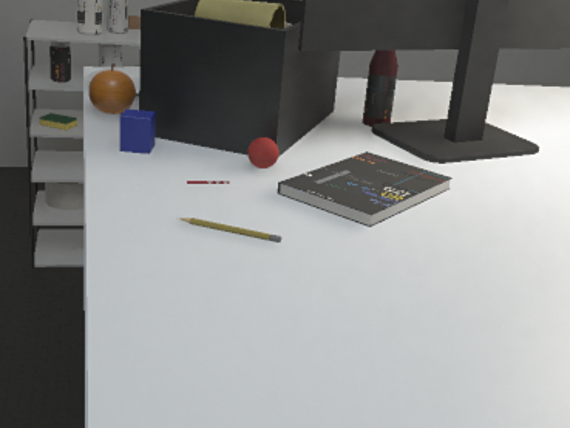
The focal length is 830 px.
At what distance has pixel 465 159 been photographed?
1.171 meters

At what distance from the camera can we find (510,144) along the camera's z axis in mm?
1241

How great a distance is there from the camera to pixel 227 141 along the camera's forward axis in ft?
3.655

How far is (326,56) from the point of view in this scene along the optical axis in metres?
1.254

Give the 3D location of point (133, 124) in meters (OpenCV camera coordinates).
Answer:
(-0.193, -0.114, 1.064)

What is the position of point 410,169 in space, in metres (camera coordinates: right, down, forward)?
(0.163, -0.058, 1.069)

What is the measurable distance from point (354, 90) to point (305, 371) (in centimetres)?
96.4

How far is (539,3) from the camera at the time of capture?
1.238 meters

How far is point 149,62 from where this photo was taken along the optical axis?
1.112 metres

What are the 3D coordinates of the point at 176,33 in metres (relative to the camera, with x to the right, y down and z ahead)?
(-0.140, -0.235, 1.086)

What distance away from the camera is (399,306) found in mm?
743

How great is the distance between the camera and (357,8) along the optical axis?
42.79 inches

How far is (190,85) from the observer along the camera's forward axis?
110.4 centimetres
